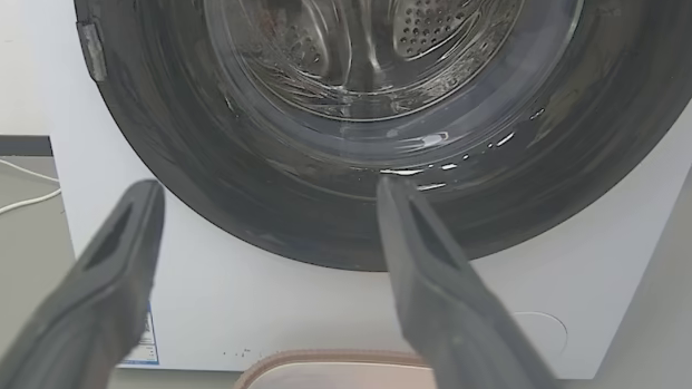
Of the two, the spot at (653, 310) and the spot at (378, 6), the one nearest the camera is the spot at (378, 6).
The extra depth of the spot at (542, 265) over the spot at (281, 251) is 8 cm.
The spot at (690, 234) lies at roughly 105 cm from the camera.
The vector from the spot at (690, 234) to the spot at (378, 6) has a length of 85 cm.
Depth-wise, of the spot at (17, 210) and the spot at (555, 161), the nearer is the spot at (555, 161).
